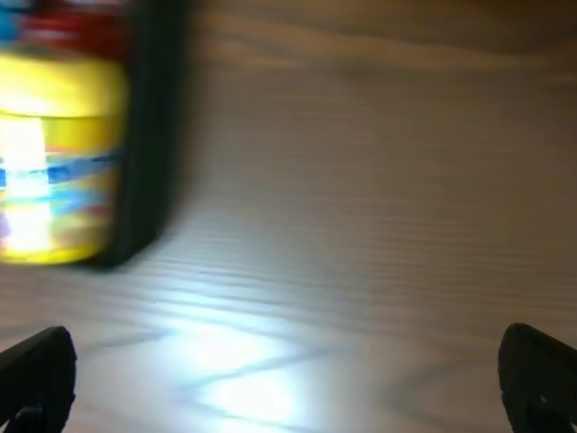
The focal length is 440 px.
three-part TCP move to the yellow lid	0.11 metres left / 0.04 metres up / 0.11 metres forward
